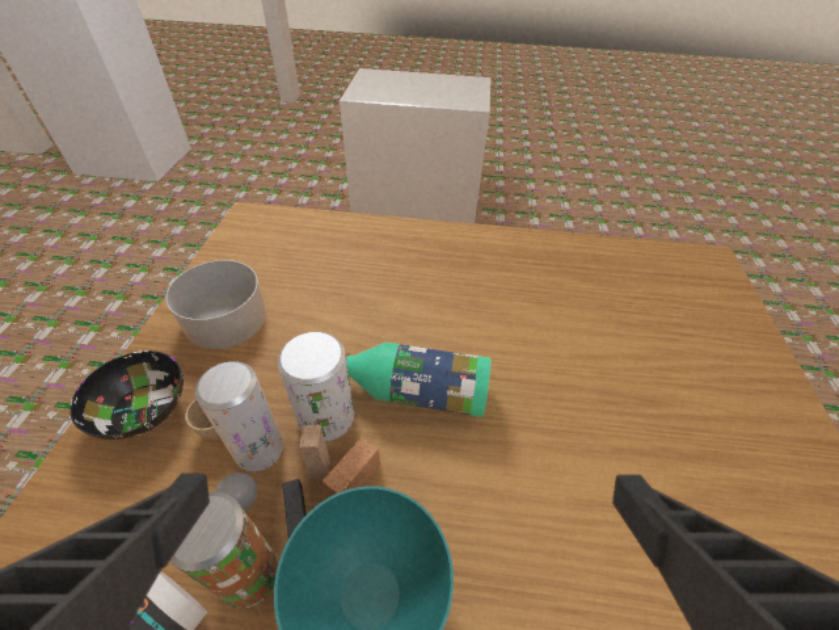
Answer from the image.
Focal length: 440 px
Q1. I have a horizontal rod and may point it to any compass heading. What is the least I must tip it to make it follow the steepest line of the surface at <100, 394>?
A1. 57°

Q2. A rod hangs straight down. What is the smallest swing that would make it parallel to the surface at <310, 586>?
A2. 40°

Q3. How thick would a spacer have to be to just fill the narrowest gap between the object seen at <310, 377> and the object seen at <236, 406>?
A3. 0.8 inches

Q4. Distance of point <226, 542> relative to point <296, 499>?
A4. 5.3 inches

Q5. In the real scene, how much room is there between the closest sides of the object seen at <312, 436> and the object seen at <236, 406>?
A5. 1.5 inches

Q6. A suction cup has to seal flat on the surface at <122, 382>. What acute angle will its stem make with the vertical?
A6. 53°

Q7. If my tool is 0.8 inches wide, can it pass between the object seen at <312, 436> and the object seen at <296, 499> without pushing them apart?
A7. No

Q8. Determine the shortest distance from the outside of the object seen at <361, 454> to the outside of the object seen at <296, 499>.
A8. 0.9 inches

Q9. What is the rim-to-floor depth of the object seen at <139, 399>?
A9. 1.5 inches

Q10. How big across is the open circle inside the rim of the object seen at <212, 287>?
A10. 4.4 inches

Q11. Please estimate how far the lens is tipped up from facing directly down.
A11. 43°

